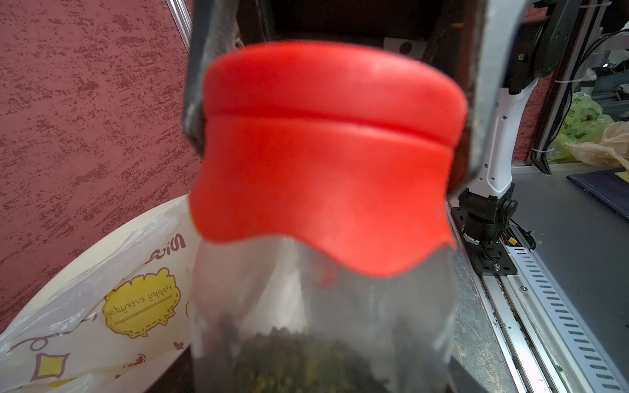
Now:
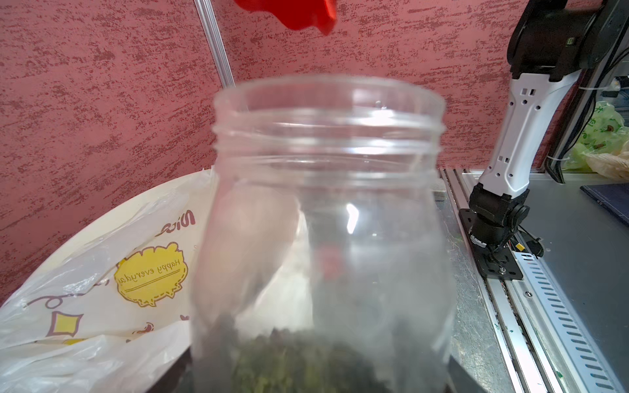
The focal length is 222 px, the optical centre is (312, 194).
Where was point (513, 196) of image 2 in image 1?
[499, 196]
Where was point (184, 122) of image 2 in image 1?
[173, 143]
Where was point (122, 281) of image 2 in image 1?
[111, 313]
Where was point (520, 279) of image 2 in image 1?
[514, 274]
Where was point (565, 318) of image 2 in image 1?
[561, 310]
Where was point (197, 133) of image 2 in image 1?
[187, 153]
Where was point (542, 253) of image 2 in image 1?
[534, 246]
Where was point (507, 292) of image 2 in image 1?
[503, 288]
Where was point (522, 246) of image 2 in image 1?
[514, 240]
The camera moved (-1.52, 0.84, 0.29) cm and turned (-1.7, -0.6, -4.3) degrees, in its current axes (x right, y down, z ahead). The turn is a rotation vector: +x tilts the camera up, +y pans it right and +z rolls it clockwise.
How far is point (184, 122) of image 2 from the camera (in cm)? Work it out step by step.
In image 1: (173, 143)
Lens distortion: small
Without the rotation = (173, 143) rotated by (1.7, 0.6, 4.3) degrees = (180, 126)
Shift in x = 180 - 184 = -4 px, too small to triangulate
Depth ≈ 63.5 cm
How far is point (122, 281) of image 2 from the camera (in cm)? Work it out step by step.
In image 1: (111, 313)
Lens distortion: small, but non-square pixels can throw off triangulation
Depth ≈ 24.6 cm
